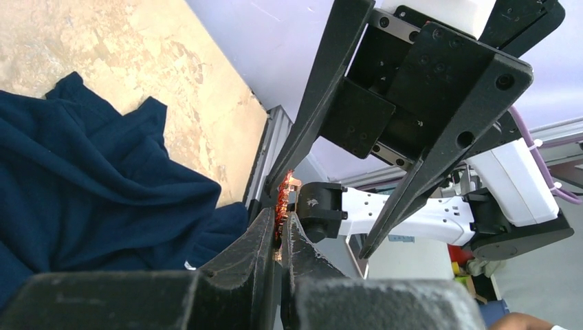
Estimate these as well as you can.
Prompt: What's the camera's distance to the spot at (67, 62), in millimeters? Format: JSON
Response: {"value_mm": 302}

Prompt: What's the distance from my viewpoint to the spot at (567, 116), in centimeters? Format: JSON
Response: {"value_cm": 61.6}

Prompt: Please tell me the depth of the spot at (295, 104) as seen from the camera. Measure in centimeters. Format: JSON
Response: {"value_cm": 69.5}

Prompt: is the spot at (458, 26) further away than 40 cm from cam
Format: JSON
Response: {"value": false}

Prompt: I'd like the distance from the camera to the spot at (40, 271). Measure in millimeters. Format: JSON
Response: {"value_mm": 220}

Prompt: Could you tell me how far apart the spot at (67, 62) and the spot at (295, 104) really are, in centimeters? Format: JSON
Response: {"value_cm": 46.0}

